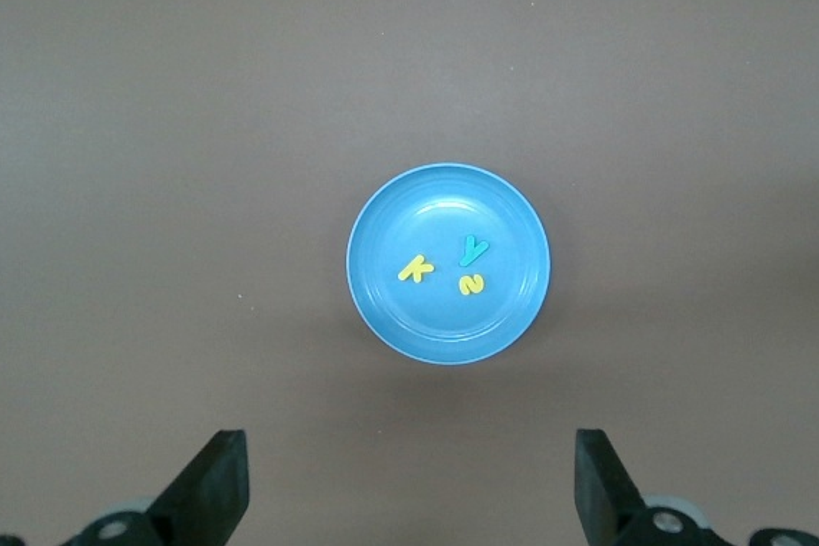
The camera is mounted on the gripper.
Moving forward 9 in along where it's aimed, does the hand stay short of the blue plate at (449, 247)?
yes
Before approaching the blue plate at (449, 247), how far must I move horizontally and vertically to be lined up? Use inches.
That's 0.4 in to the right and 0.5 in up.
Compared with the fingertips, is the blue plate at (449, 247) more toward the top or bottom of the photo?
The blue plate at (449, 247) is closer to the top edge than the fingertips.
